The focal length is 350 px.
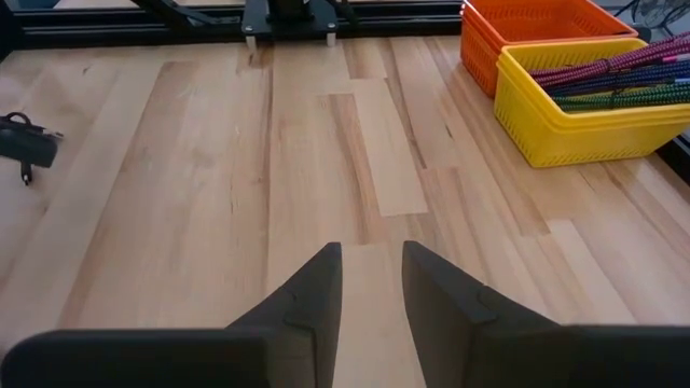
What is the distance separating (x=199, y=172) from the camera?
0.319 meters

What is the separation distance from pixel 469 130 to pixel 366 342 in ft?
0.801

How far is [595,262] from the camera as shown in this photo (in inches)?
10.64

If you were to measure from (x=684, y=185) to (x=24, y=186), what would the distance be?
598mm

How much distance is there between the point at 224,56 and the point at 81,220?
26.6 cm

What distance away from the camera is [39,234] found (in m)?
0.275

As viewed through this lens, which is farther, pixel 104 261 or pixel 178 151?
pixel 178 151

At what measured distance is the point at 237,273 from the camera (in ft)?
0.846

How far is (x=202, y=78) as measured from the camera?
16.41 inches

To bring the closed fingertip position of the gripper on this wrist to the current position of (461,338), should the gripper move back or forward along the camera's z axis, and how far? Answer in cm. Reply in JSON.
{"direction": "back", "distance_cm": 4.3}

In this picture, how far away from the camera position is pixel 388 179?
0.320 m

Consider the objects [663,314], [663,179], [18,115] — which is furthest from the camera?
[18,115]

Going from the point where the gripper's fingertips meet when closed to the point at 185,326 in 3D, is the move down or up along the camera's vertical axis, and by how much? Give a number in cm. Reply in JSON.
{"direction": "down", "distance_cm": 6.8}

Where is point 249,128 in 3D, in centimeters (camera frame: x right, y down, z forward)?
(-9.5, -7.0, 36.0)

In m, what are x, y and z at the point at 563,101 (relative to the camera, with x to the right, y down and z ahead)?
(0.212, -0.090, 0.331)

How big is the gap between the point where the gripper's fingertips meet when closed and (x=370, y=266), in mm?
159

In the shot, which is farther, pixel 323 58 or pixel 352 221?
pixel 323 58

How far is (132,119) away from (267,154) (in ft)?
0.519

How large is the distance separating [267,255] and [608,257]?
0.267 meters

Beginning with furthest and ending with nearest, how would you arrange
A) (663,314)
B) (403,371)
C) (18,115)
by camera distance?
(18,115) → (663,314) → (403,371)

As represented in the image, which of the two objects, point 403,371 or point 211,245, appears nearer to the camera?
point 403,371

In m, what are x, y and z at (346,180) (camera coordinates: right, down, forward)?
(0.004, -0.014, 0.318)

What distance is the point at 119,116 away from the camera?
1.207ft

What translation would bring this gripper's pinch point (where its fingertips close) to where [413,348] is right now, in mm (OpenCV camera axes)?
(36, 81, 118)

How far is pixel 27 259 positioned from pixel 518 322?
1.099 feet

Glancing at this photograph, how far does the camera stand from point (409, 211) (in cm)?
29.7

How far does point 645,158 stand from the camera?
34.4 centimetres
